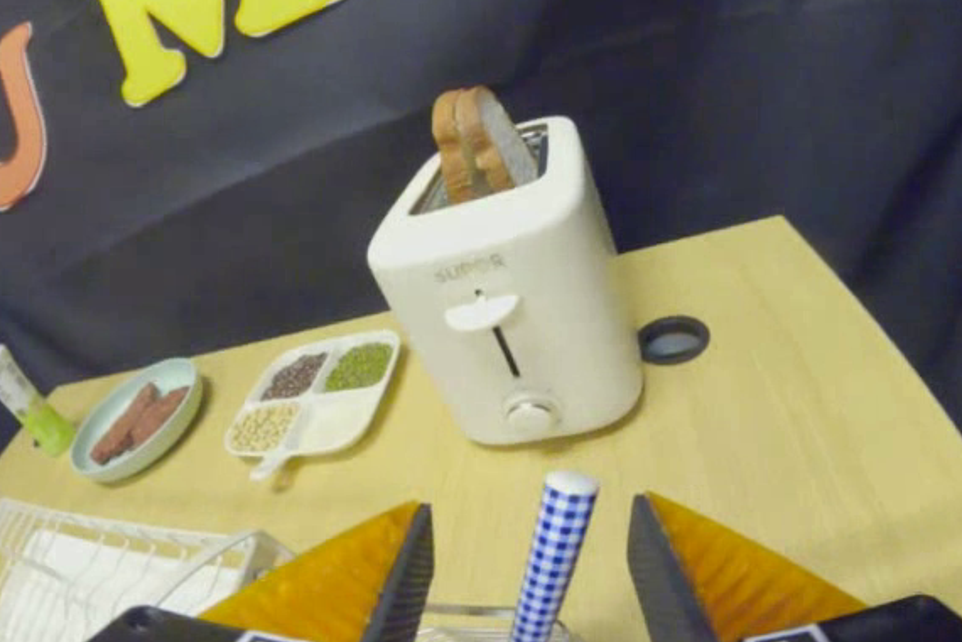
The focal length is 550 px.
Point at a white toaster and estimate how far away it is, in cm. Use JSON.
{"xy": [488, 262], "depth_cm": 25.2}
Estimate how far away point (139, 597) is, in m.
0.258
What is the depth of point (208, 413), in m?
0.481
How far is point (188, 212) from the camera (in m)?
0.578
